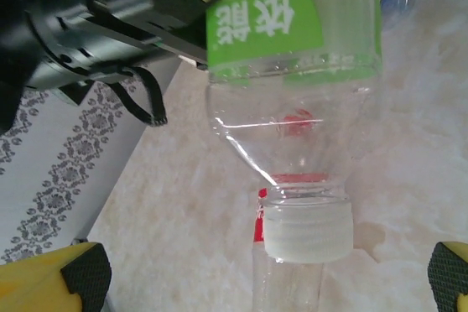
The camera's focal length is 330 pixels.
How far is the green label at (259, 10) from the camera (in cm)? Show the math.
Actual span ≈ 3.4 cm
Edge pixels: (207, 20), (312, 1)
Span in the image = √((312 - 207)² + (20 - 1)²) = 107 px
Depth = focal length · actual span / span in the image = 330 · 3.4 / 107 = 10.5 cm
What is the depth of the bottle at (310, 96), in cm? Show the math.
Actual span ≈ 5.4 cm
Edge pixels: (206, 96), (376, 96)
Span in the image = 376 - 206 = 170 px
Depth = focal length · actual span / span in the image = 330 · 5.4 / 170 = 10.5 cm
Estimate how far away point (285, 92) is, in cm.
10.0
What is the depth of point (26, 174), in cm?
60.5
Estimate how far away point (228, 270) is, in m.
0.36
